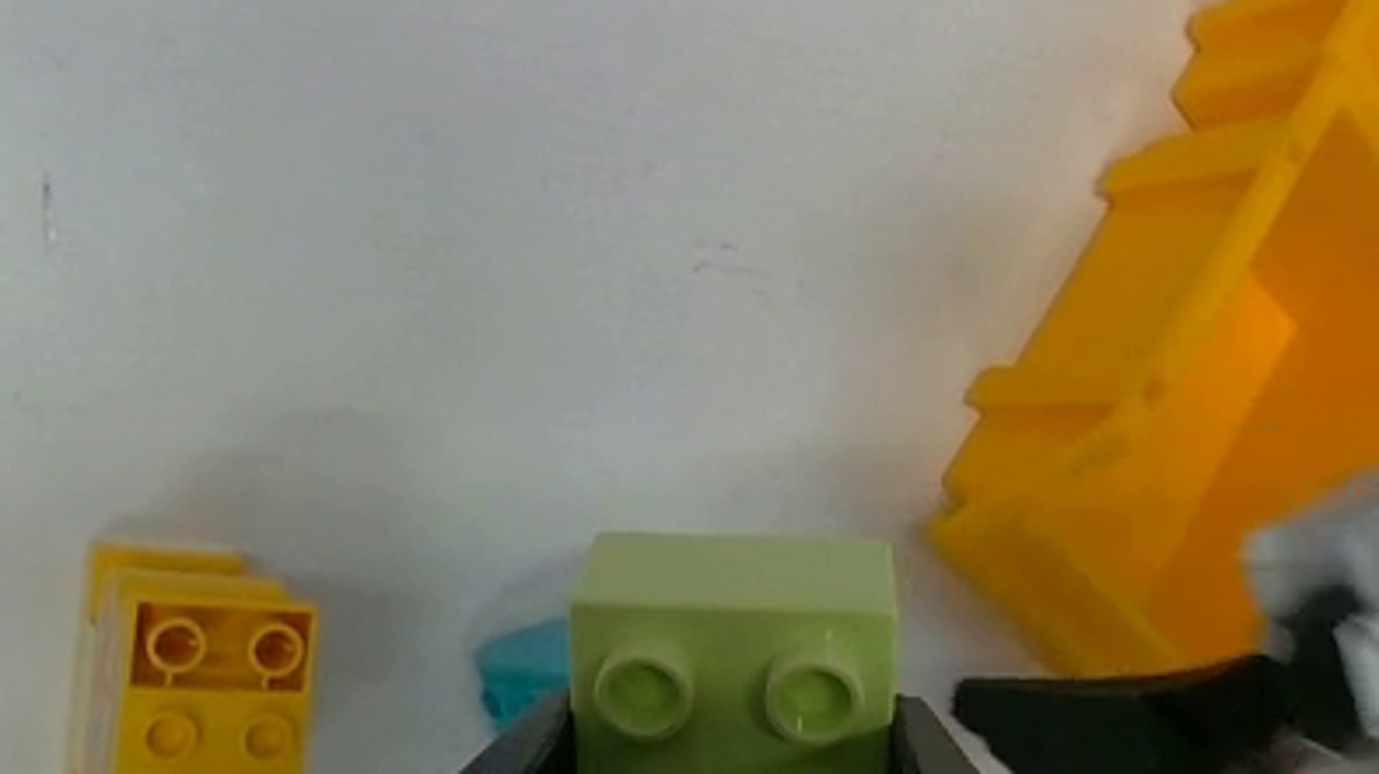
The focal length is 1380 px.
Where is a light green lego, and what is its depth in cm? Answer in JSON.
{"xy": [729, 656], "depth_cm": 13.0}
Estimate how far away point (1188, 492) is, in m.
0.49
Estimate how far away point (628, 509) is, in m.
0.38
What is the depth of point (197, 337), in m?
0.32
